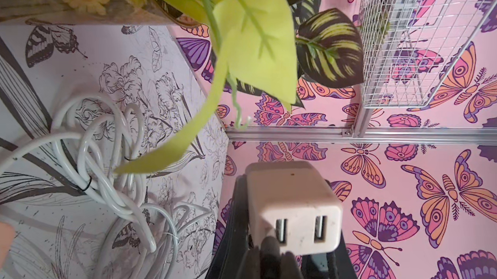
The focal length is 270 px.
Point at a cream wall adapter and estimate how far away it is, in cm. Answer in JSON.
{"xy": [294, 208], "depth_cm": 11.4}
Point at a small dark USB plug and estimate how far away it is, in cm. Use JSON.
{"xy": [270, 243], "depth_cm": 9.8}
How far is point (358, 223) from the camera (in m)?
0.701
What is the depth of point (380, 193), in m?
0.729
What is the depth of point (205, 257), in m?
0.637
